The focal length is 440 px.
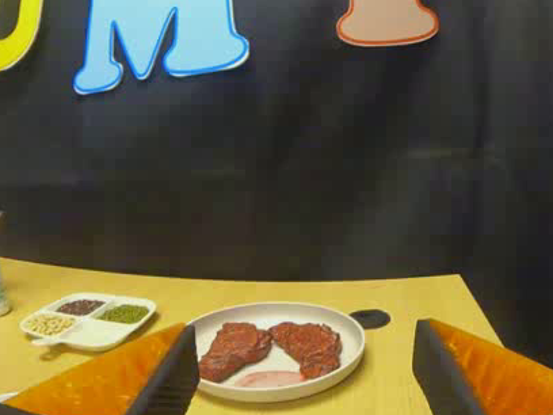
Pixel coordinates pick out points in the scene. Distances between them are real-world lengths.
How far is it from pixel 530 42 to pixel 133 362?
0.641 m

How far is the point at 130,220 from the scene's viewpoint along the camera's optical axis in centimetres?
74.1

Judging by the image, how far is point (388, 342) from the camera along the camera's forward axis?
0.456m

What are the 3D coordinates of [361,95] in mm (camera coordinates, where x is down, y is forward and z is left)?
(-185, 615, -122)

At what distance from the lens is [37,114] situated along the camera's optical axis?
2.503ft

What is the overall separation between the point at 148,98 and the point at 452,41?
49.0 cm

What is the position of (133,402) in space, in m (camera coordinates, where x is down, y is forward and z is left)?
(0.058, 0.099, 0.037)

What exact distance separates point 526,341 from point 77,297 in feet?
2.248

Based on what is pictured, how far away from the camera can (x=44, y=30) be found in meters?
0.740

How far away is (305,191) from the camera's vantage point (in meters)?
0.662

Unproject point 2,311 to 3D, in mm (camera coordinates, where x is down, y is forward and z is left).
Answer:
(191, 558, 412)

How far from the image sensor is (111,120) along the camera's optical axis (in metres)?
0.715

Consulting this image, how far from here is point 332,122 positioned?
63.2 cm

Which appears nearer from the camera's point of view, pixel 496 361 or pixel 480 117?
pixel 496 361

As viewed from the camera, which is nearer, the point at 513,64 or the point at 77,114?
the point at 513,64

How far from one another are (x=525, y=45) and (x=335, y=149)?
1.097 ft

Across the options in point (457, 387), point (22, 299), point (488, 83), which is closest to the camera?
point (457, 387)

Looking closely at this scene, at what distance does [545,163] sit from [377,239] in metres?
0.277

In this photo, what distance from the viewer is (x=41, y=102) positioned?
75.8 cm

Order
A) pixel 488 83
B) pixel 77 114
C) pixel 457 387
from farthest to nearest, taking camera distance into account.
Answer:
pixel 77 114, pixel 488 83, pixel 457 387

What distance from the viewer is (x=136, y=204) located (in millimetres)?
732

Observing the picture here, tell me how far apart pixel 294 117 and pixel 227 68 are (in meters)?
0.138

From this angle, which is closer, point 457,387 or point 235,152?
point 457,387
